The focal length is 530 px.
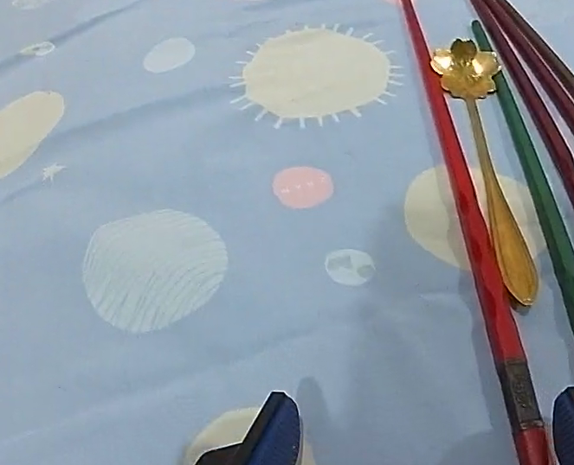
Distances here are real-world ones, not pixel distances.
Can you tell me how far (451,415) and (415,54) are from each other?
155 mm

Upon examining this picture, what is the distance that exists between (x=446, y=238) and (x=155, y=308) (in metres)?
0.092

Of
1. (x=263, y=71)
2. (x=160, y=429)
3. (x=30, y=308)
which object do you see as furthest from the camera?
(x=263, y=71)

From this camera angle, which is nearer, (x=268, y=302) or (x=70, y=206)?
(x=268, y=302)

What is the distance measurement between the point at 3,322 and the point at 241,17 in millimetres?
174

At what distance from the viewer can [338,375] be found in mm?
139

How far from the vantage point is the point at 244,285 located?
15.9 cm

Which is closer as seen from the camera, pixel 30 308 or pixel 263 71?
pixel 30 308

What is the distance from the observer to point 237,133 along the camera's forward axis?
0.198 metres

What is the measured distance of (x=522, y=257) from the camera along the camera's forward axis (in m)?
0.150

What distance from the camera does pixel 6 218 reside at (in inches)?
7.44

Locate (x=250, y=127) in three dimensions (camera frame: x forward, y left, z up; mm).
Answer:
(199, 15, 39)

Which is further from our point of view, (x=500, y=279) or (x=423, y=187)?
(x=423, y=187)

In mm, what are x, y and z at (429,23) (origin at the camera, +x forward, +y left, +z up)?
(233, -63, 100)

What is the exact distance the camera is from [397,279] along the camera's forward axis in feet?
0.504

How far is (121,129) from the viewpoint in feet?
0.685

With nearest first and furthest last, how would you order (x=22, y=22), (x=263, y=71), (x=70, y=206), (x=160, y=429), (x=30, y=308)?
(x=160, y=429) → (x=30, y=308) → (x=70, y=206) → (x=263, y=71) → (x=22, y=22)

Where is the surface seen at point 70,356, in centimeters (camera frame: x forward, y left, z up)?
(15.2, 6.8, -3.6)

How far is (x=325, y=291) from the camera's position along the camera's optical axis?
0.507 feet

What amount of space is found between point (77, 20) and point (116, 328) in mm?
202

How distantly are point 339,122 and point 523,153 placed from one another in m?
0.069

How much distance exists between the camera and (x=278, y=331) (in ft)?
0.487

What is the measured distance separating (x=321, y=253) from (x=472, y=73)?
0.099 metres
